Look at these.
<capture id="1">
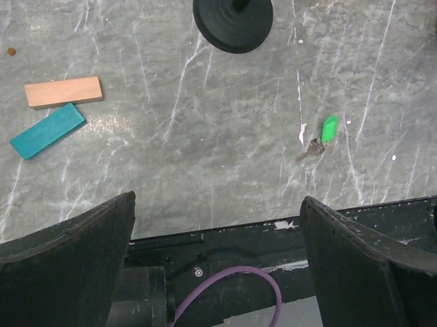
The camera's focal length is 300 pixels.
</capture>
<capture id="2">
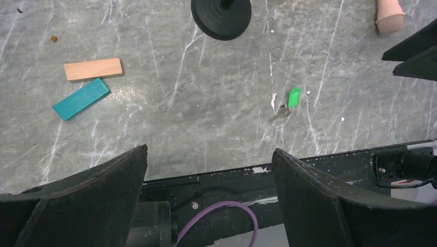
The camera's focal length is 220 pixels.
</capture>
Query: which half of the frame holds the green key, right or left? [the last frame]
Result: right
